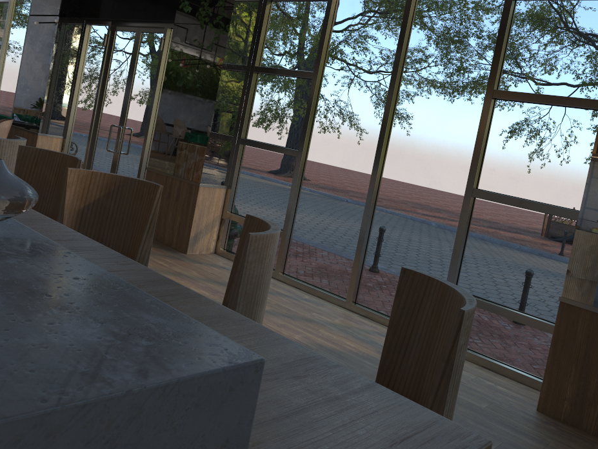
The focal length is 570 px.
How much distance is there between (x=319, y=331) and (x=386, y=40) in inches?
106

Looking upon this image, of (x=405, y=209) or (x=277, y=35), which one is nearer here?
(x=405, y=209)

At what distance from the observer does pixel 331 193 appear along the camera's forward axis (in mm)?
5603

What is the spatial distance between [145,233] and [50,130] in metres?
7.09

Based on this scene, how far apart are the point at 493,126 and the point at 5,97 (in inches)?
379

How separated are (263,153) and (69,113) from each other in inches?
171

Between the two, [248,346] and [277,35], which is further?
[277,35]

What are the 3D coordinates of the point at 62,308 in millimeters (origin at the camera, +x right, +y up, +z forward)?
(-293, -103, 764)

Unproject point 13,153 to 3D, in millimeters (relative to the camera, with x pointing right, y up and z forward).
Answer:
(-1740, 442, 3701)

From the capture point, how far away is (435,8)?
4.83m

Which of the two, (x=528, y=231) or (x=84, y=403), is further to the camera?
(x=528, y=231)

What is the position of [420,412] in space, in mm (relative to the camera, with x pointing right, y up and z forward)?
(209, -319, 989)

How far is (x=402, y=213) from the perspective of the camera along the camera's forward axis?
198 inches

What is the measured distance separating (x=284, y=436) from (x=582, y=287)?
3.30 m

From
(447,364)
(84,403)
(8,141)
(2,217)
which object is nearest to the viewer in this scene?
(84,403)

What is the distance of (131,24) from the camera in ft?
26.5

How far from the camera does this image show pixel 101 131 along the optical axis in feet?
28.2

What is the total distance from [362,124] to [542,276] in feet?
7.10

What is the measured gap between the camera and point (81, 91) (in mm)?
9060

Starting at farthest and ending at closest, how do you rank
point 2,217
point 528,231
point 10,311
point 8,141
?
point 528,231 > point 8,141 > point 2,217 > point 10,311

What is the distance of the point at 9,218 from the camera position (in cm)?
120

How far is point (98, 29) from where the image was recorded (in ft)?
28.9

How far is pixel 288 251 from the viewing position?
598cm
